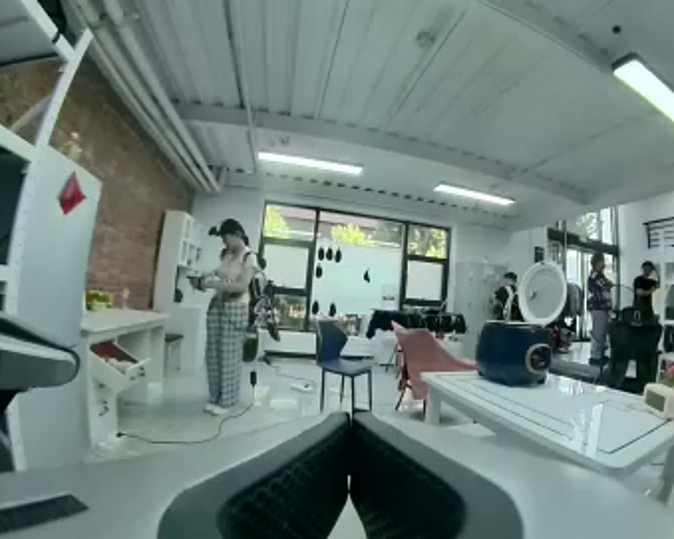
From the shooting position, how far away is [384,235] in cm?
509.3

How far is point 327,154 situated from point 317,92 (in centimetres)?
112.0

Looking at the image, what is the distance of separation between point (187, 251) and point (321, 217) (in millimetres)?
2170

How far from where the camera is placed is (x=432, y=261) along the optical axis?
16.667ft

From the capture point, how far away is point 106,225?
2310 mm

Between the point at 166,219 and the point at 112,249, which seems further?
the point at 166,219

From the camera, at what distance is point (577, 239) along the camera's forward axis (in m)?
5.03

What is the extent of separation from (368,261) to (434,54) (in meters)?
3.52

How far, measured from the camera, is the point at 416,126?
286.1 centimetres

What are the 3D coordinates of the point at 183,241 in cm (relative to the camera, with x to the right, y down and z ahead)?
(-191.7, -34.2, 353.8)

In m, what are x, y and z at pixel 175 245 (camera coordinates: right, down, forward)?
(-1.977, -0.287, 3.449)

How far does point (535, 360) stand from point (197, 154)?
3.62 m

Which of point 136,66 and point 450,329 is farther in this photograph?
point 450,329

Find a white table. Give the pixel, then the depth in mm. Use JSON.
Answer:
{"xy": [593, 414], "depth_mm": 620}

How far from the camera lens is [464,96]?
225.8cm

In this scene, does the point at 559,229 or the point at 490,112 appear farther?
the point at 559,229

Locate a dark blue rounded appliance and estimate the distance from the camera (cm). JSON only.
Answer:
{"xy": [513, 353], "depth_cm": 92.4}

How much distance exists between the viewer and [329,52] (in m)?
1.98

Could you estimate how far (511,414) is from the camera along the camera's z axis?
68.8cm
